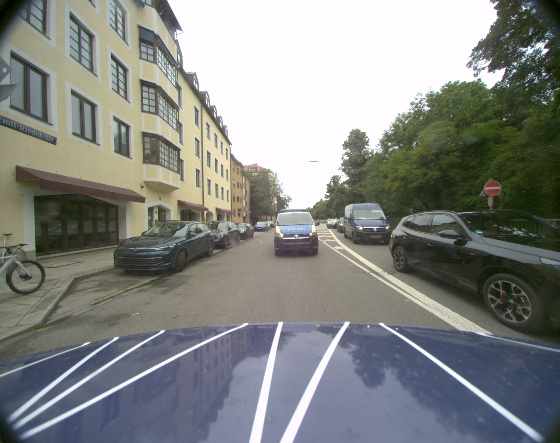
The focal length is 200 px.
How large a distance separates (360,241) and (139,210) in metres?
13.1

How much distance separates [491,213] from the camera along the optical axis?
1393 cm

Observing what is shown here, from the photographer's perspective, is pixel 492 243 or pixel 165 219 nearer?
pixel 492 243

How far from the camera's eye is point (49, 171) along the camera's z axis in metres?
7.22

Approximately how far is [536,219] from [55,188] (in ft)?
76.3

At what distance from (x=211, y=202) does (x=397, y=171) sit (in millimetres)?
20217

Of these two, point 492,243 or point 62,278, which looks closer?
point 492,243

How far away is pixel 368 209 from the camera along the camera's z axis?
40.3 ft

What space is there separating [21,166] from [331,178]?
219 feet

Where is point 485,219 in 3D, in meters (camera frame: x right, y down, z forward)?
(15.36, -0.34, 14.78)

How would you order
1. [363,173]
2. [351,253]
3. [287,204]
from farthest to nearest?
[287,204], [363,173], [351,253]

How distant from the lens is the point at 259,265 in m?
7.34

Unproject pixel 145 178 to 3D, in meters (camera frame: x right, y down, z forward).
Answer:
(-8.35, -2.78, 12.15)

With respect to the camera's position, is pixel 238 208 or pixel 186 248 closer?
pixel 186 248

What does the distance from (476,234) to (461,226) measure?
0.90m

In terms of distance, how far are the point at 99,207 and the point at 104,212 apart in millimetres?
360

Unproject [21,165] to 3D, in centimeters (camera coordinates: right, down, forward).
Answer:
(-845, -188, 641)

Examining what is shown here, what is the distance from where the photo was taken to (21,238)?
6451mm

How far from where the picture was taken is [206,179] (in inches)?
890

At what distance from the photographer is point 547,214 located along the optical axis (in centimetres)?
1093

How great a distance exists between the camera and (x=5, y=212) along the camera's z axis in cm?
607

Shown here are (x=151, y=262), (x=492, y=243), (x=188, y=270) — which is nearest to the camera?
(x=492, y=243)

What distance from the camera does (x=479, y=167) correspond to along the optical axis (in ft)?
51.5
